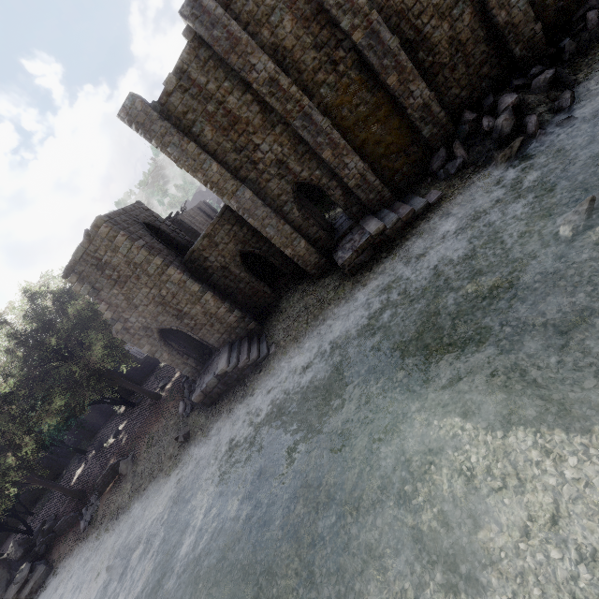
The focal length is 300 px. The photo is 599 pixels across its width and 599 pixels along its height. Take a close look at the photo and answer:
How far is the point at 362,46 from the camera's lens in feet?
43.4

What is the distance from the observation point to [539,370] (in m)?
7.80

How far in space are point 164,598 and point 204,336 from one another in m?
12.2

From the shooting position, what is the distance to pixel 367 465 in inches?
380

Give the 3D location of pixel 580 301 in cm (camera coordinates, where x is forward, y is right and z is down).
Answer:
(806, 757, 6)

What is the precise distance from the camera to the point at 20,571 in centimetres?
2217

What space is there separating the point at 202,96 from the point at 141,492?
2266 cm

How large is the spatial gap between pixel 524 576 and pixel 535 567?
0.90ft

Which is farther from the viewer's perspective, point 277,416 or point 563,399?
point 277,416

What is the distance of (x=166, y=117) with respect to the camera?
14.1 m

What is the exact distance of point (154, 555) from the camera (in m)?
14.9

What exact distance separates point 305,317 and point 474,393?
32.2 feet

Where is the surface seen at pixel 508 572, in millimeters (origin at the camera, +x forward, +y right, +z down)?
(5977, 4174, 5444)

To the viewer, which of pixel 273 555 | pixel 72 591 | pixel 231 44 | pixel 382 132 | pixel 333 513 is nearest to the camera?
pixel 333 513

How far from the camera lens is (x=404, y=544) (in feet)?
24.9

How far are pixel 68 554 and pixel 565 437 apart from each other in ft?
98.7

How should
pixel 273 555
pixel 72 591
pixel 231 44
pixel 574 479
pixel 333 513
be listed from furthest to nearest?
pixel 72 591 > pixel 231 44 > pixel 273 555 > pixel 333 513 > pixel 574 479

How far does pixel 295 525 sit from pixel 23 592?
24954mm

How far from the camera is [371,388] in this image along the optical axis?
1144cm

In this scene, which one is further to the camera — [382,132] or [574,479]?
[382,132]

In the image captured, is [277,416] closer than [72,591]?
Yes

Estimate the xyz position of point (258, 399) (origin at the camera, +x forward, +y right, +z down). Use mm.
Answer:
(15992, -2174, 5322)

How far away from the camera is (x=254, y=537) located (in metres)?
11.2
